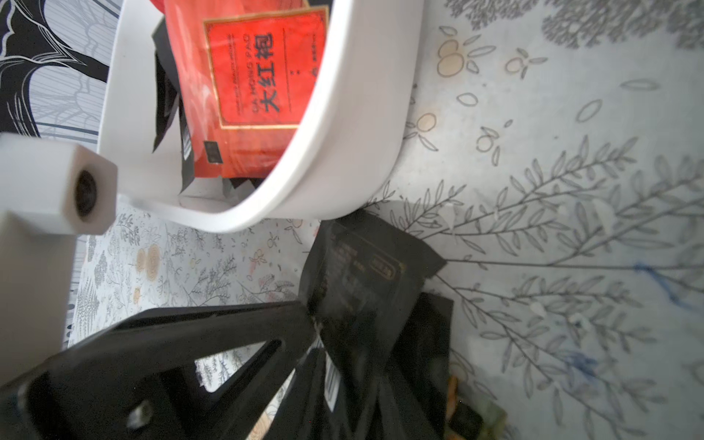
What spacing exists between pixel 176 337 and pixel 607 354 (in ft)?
0.44

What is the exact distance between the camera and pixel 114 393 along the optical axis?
7.3 centimetres

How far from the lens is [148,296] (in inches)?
10.77

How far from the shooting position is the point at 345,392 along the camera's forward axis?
0.10m

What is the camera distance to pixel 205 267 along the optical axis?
0.21 m

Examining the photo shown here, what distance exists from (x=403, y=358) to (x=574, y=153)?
89mm

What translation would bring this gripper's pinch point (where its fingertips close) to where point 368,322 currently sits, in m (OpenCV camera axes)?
(0.008, -0.011, 0.006)

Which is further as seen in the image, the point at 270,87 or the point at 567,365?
the point at 270,87

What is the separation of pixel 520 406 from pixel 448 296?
38 mm

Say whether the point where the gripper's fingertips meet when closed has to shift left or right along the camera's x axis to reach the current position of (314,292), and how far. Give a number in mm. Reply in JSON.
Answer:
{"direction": "left", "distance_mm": 18}

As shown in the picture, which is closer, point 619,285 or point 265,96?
point 619,285

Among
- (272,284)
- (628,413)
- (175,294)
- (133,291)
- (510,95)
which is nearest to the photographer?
(628,413)

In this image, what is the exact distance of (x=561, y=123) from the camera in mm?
83

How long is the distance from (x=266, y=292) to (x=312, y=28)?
0.448 feet

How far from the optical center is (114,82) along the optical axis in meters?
0.20

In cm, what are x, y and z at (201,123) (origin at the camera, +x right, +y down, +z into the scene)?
(-6.4, -3.9, 10.7)

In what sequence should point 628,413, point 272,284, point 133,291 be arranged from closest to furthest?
point 628,413 → point 272,284 → point 133,291

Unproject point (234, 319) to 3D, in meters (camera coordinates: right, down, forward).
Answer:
(-0.045, 0.037, 0.098)

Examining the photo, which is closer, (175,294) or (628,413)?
(628,413)

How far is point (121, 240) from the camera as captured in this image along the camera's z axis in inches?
13.80

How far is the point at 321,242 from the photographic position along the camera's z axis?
0.423 feet

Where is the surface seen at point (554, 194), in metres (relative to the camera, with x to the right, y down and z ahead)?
(0.069, -0.008, 0.082)

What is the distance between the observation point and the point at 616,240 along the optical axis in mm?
73

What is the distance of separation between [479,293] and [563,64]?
0.08m

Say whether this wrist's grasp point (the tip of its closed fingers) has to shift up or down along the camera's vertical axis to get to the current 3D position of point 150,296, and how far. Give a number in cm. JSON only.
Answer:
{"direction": "down", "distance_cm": 2.8}

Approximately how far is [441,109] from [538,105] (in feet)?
0.11

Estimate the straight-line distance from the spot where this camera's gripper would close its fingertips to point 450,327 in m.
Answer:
0.04
